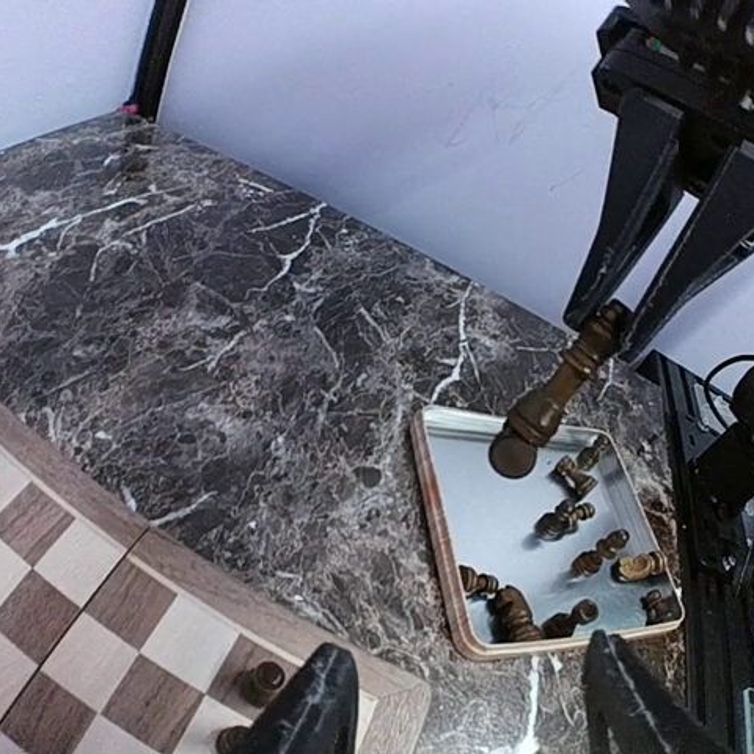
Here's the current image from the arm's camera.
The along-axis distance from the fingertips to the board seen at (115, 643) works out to 4 cm.
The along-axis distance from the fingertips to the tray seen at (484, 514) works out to 20 cm.
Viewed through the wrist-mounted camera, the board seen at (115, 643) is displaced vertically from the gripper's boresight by 7 cm down.
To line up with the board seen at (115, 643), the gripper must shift left.
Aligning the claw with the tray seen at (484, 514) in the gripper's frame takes 1 cm right and 12 cm down.
